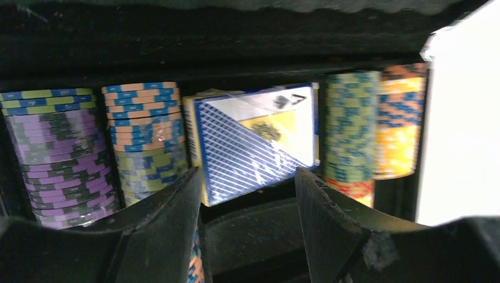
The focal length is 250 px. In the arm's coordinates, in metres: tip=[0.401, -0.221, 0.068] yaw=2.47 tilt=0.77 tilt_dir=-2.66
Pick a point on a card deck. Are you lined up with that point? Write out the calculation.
Card deck: pixel (253, 141)
Spot straight below the gripper: (238, 164)
Offset right in the picture ≈ 0.011 m
Offset up in the picture ≈ 0.013 m
Picture right, in the arm's axes = (cos(yaw), sin(yaw)) = (cos(2.47), sin(2.47)) = (-0.783, 0.622)
Picture up, in the arm's axes = (-sin(yaw), cos(yaw)) = (-0.622, -0.783)
Move = offset right × picture right + offset up × picture up = 0.011 × (-0.783, 0.622) + 0.013 × (-0.622, -0.783) = (-0.017, -0.003) m
New position = tip + move = (0.401, -0.221) + (-0.017, -0.003) = (0.384, -0.224) m
Distance to move = √((-0.017)² + (-0.003)²) = 0.017 m
Lined up (within 0.02 m)? 0.017 < 0.02, so yes
